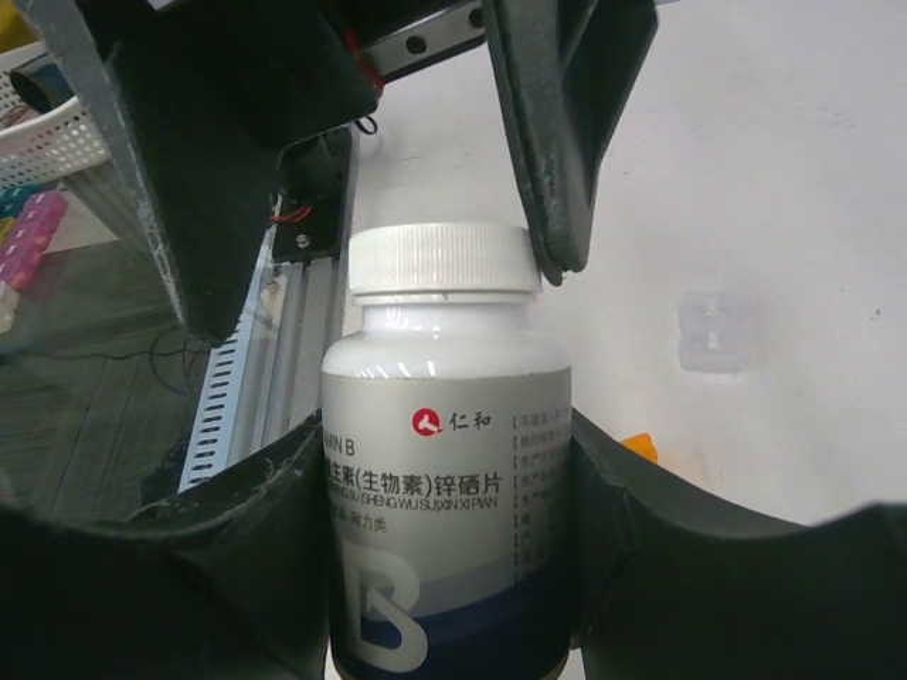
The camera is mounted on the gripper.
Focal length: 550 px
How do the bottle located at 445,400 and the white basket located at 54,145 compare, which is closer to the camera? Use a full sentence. Of the bottle located at 445,400 and the white basket located at 54,145, the shallower in depth is the bottle.
